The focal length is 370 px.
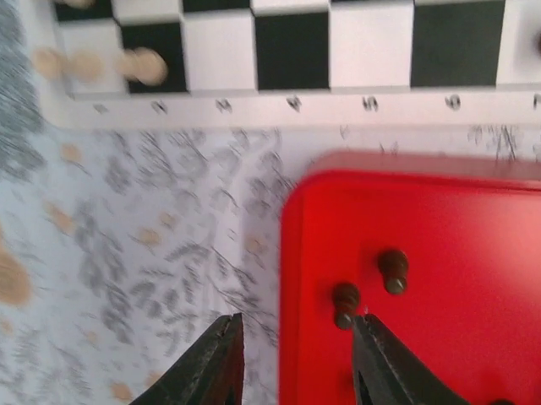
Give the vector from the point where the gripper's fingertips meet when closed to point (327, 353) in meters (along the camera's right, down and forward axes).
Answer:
(0.028, 0.057, 0.123)

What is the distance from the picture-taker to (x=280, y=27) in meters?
0.174

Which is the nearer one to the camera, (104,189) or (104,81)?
(104,81)

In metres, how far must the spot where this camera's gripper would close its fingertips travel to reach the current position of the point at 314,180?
0.059

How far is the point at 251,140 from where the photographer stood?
0.195 meters

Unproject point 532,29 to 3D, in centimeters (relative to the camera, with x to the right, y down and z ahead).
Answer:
(11.1, -7.4, 14.7)

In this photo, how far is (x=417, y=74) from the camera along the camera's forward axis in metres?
0.164

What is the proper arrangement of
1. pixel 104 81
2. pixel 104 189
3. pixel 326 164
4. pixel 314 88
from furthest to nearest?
1. pixel 104 189
2. pixel 104 81
3. pixel 314 88
4. pixel 326 164

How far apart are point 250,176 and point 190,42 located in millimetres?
75

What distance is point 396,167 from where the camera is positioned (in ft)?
0.470

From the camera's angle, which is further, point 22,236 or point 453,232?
point 22,236

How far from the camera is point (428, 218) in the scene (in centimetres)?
17.9

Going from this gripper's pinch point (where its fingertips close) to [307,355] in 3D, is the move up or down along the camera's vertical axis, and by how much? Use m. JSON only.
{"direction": "down", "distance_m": 0.059}

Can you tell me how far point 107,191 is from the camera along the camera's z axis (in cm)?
22.8

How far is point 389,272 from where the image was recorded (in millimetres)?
174

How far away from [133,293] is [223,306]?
6.3 cm

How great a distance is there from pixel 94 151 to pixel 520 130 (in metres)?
0.228

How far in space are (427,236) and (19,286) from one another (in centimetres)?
28.0

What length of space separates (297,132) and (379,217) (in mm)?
61

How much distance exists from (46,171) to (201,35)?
5.28 inches

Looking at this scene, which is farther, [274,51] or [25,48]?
[25,48]

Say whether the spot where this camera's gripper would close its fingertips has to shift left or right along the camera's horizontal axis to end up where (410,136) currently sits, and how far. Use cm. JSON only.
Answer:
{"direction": "right", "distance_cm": 6.1}

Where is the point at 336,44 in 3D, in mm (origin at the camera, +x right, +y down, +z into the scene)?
(31, -74, 169)

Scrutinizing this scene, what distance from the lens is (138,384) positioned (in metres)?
0.271

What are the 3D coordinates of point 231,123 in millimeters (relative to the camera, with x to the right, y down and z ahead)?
(-20, -42, 194)

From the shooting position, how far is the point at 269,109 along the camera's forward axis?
18.6cm

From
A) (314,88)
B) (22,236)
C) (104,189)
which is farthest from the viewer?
(22,236)
